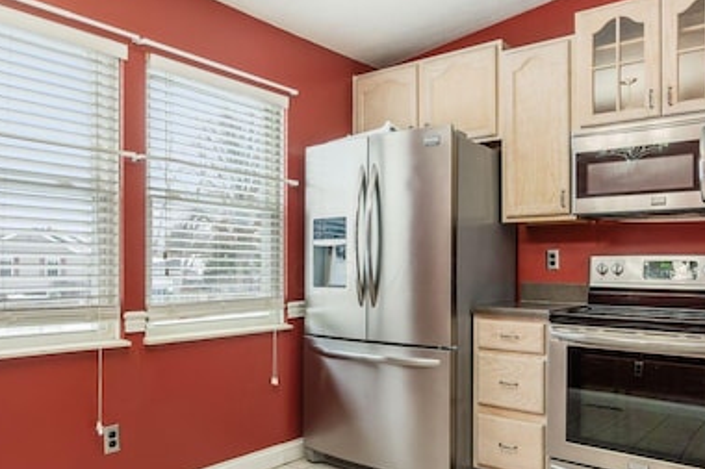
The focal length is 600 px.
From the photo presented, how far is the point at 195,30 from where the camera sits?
9.94 feet

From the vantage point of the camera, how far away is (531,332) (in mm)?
2847

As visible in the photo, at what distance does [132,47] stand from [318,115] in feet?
4.05

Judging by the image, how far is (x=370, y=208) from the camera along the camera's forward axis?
3.14 meters

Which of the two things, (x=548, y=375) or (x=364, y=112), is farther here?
(x=364, y=112)

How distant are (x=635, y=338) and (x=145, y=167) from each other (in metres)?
2.27

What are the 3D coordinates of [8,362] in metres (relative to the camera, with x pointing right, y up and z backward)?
(-1.33, -0.49, -2.25)

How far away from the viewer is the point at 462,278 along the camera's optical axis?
2989 mm

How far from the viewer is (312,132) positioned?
12.0 feet

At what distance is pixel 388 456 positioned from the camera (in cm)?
303

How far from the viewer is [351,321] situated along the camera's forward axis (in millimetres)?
3207

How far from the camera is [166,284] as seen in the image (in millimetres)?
2824

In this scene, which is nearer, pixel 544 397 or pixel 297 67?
pixel 544 397

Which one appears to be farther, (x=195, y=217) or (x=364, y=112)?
(x=364, y=112)

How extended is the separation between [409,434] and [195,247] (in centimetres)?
143

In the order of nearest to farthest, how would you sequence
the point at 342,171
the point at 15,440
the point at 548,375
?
the point at 15,440, the point at 548,375, the point at 342,171

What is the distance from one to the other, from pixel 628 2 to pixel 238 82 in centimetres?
193

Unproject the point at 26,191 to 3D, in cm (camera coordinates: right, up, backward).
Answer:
(-128, 16, -235)

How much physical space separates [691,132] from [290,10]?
81.0 inches

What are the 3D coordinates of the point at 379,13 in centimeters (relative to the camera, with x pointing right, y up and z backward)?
(15, 122, -342)

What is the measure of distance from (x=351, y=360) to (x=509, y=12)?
7.20ft

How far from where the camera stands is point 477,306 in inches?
120

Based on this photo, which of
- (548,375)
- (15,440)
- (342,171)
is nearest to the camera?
(15,440)
